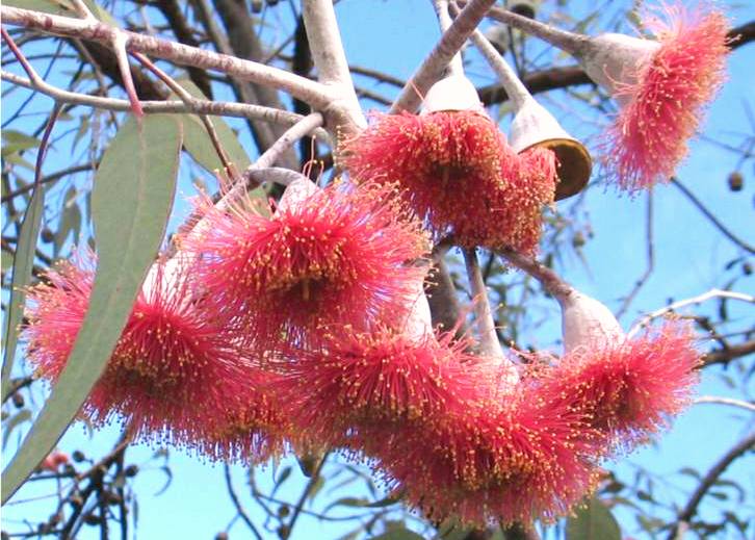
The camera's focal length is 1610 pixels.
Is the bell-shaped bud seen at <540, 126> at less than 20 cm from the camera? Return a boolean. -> false
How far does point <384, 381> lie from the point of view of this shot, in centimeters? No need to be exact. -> about 33 cm
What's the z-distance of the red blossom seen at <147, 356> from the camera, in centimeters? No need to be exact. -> about 33 cm
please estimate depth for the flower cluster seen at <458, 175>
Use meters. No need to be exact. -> about 0.36 m
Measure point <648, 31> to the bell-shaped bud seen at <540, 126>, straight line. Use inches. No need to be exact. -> about 3 in
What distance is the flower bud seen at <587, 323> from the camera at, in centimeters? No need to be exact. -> about 36 cm
